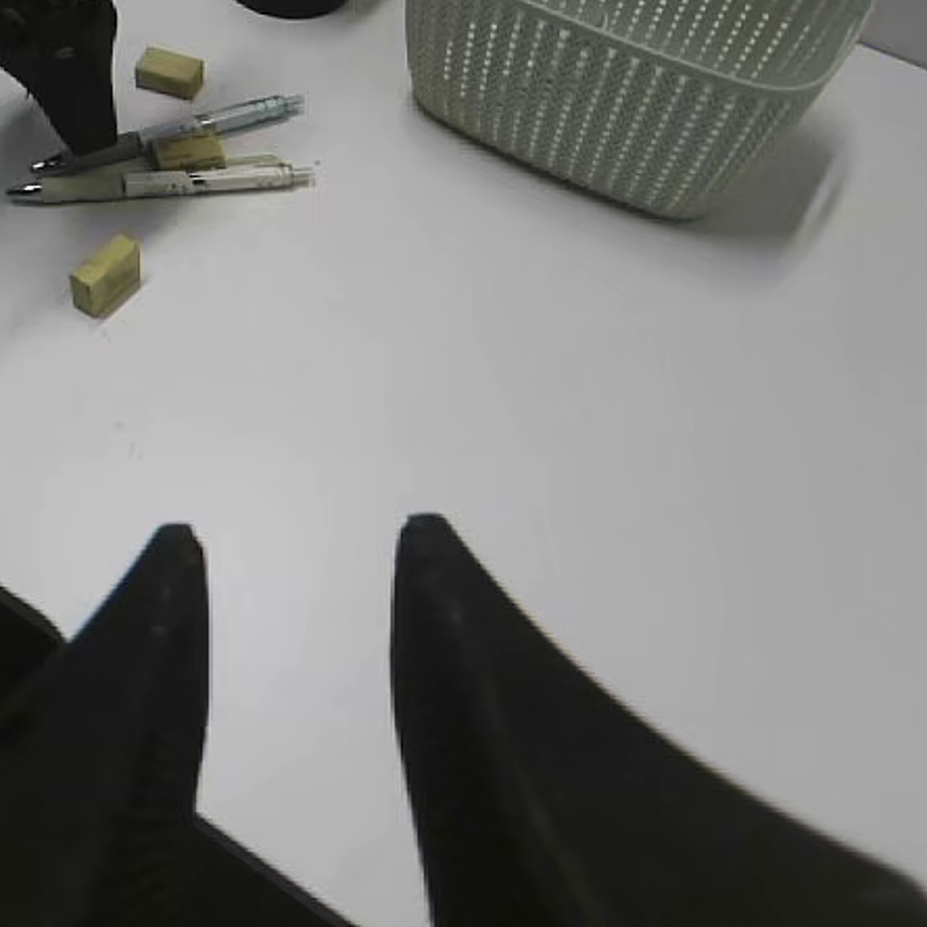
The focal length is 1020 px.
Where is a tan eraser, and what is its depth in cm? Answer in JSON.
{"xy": [165, 72], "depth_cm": 53.6}
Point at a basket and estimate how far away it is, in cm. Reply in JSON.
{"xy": [633, 59], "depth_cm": 44.5}
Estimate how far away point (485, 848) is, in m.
0.077
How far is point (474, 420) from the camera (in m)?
0.423
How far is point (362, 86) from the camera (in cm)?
55.9
